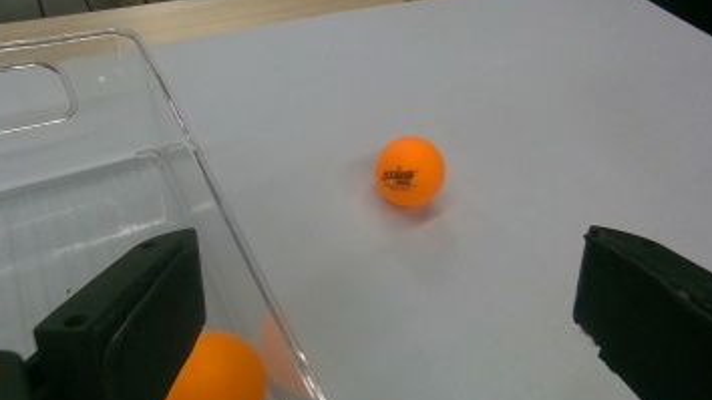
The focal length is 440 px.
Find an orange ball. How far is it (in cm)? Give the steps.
Pixel: (409, 163)
Endpoints: (409, 137), (409, 206)
Apparent size = 206 − 137 = 69 px
True size ≈ 3.8 cm
Distance from the camera = focal length × true size ÷ apparent size = 440 × 3.8 ÷ 69 = 24.2 cm
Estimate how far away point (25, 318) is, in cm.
19.2
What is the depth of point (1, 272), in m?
0.20
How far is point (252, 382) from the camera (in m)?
0.15
